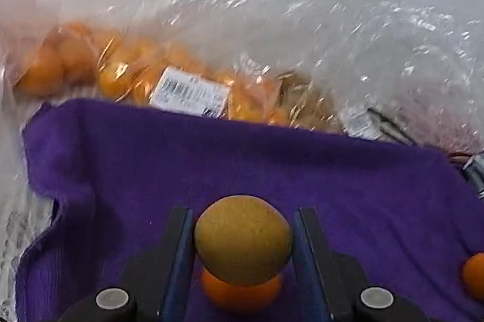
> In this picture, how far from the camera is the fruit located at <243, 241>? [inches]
4.3 in
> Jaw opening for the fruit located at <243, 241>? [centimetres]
2.7 cm
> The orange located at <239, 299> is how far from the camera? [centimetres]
18.9 cm
